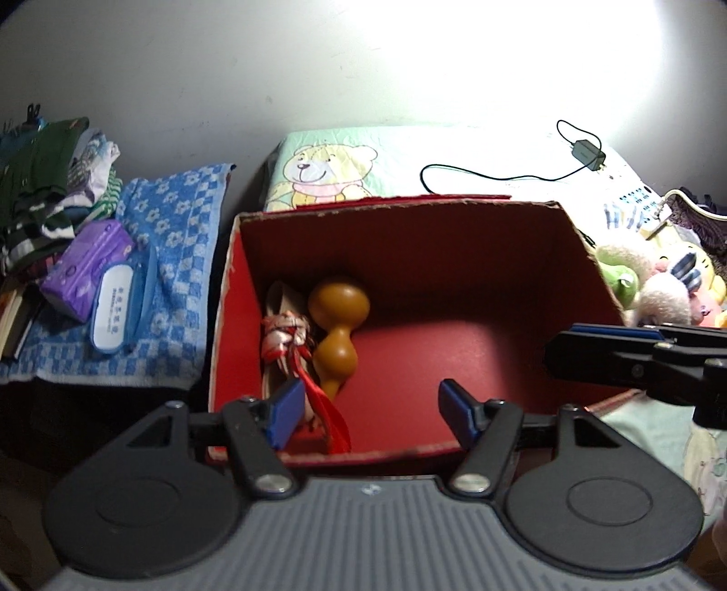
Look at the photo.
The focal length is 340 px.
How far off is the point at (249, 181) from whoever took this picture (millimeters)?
About 682 mm from the camera.
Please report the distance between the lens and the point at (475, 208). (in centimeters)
I'd estimate 28.3 cm.
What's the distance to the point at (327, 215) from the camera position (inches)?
It's about 10.6 in away.
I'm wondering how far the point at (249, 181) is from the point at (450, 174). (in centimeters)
About 43.8 cm apart.
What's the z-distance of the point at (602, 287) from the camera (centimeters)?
Close to 23.3 cm.
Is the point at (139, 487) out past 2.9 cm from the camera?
yes
